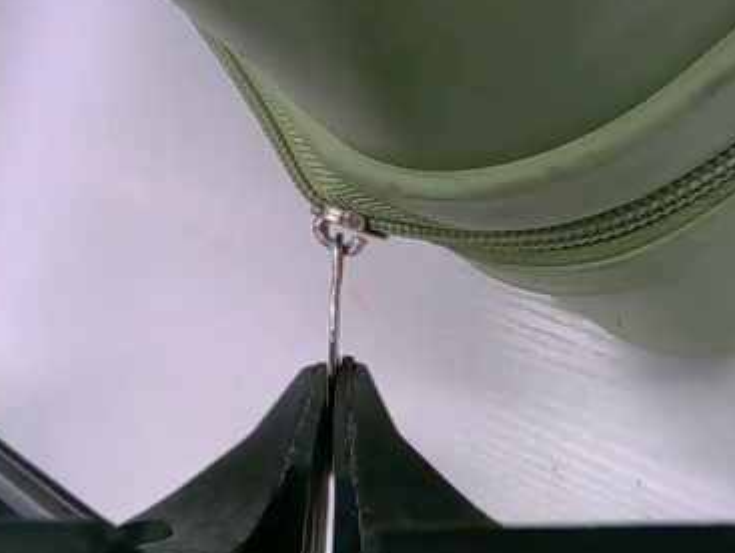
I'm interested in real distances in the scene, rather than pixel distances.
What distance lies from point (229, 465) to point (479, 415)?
0.538 ft

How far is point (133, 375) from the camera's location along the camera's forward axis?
13.94 inches

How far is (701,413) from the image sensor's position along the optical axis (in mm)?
213

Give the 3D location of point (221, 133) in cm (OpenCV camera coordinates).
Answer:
(-6.6, -6.5, 35.9)

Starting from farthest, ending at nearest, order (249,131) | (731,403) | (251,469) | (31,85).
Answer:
(31,85) > (249,131) > (731,403) > (251,469)

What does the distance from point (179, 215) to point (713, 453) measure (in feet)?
0.81

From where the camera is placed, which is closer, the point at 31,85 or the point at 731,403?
the point at 731,403

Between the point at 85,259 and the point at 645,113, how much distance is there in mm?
341

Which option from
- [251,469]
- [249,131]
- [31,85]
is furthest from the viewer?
[31,85]

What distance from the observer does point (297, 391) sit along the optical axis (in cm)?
13.0

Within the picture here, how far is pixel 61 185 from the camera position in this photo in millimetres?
428

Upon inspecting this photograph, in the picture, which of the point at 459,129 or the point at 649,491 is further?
the point at 649,491

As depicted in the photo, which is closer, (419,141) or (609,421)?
(419,141)

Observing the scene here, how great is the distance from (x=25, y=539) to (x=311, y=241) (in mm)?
278

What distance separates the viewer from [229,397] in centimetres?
31.7

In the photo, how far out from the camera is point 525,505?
234 mm

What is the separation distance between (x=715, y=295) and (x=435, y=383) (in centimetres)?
9.2

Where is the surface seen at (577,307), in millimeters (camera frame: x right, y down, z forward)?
(64, 9, 241)

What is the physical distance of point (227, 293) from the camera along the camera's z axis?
1.087ft

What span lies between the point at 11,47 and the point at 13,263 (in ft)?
0.52

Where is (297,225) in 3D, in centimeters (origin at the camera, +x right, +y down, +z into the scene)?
(-2.8, -2.0, 31.7)

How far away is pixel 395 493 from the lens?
0.09m

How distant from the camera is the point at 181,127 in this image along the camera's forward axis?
1.237 ft
